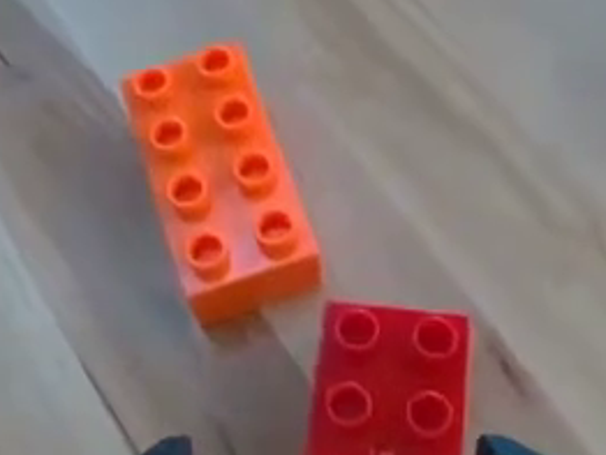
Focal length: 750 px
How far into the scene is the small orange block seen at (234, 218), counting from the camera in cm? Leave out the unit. 17.2
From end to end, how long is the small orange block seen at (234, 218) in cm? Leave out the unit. 6.5
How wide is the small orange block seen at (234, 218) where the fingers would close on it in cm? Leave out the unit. 3.1
